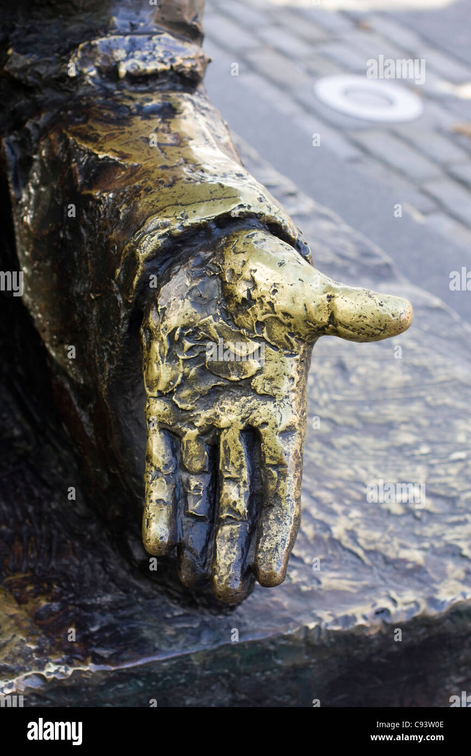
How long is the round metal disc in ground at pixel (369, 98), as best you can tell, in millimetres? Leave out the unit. 222
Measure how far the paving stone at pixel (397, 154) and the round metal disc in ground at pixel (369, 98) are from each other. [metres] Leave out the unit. 0.224
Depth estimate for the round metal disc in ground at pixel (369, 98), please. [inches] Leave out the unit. 105.4
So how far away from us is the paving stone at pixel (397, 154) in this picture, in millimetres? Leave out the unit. 2507
